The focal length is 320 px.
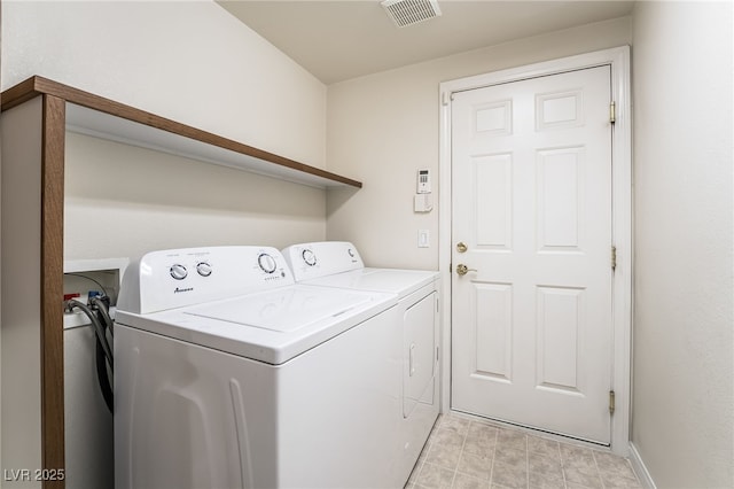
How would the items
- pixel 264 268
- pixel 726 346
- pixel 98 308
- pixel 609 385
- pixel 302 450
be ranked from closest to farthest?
1. pixel 302 450
2. pixel 726 346
3. pixel 98 308
4. pixel 264 268
5. pixel 609 385

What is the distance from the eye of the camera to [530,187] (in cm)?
189

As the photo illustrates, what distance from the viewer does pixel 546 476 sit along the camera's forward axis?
5.06 feet

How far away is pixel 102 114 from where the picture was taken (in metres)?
0.94

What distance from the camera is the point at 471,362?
2.05 meters

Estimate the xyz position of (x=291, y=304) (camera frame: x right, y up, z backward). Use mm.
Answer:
(-261, -209, -1122)

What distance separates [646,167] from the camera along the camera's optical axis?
4.98ft

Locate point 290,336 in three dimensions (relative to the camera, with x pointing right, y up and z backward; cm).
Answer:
(-19, -22, -78)

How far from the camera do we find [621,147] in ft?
5.55

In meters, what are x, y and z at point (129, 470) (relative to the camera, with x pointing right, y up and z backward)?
(-0.76, -0.72, -1.03)

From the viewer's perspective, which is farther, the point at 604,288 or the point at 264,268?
the point at 604,288

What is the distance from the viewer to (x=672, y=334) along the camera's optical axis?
49.3 inches

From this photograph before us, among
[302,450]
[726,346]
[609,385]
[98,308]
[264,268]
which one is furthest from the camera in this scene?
[609,385]

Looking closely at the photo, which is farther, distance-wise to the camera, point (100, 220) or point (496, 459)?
point (496, 459)

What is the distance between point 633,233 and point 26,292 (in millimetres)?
2406

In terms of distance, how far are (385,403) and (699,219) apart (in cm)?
125

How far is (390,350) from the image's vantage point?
1.25 metres

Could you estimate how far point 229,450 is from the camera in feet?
2.56

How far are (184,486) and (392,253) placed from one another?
5.43 ft

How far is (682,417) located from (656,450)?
36cm

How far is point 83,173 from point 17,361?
62cm

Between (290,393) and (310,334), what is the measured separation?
0.14 m

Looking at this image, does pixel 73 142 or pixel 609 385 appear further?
pixel 609 385
